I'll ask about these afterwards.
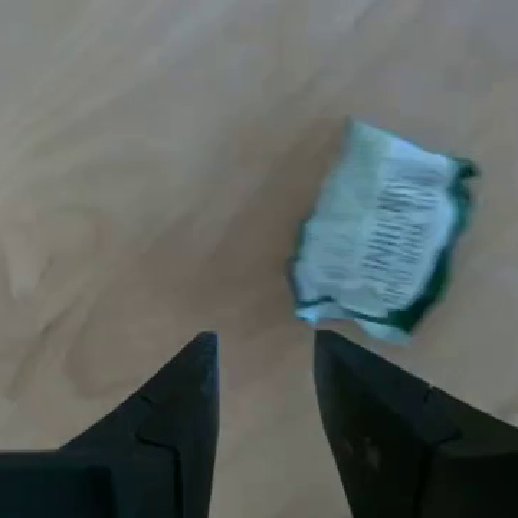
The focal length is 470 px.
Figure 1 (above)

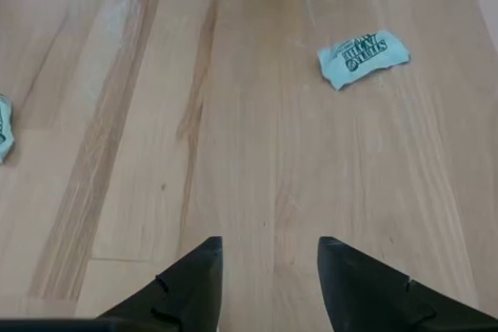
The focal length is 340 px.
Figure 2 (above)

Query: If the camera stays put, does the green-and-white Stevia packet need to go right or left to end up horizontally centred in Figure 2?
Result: Left
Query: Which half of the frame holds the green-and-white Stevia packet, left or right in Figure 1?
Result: Right
